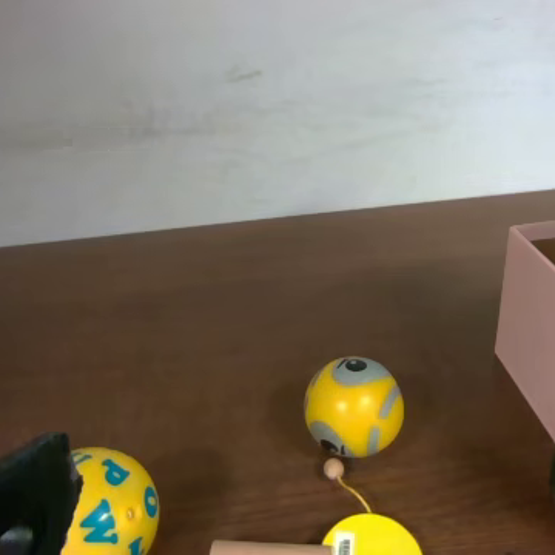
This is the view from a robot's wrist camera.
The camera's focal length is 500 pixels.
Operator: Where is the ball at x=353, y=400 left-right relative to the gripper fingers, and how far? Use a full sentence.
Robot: Measured left/right from the fingertips, the ball at x=353, y=400 sits 19 millimetres to the right.
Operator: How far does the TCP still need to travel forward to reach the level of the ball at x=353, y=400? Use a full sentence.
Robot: In the gripper's forward direction, the gap from the tips to the ball at x=353, y=400 measures 143 millimetres.
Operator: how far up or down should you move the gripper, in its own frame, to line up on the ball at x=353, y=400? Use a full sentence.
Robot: For the arm to point straight at the ball at x=353, y=400, its up/down shift in the end effector's frame is 105 millimetres down.
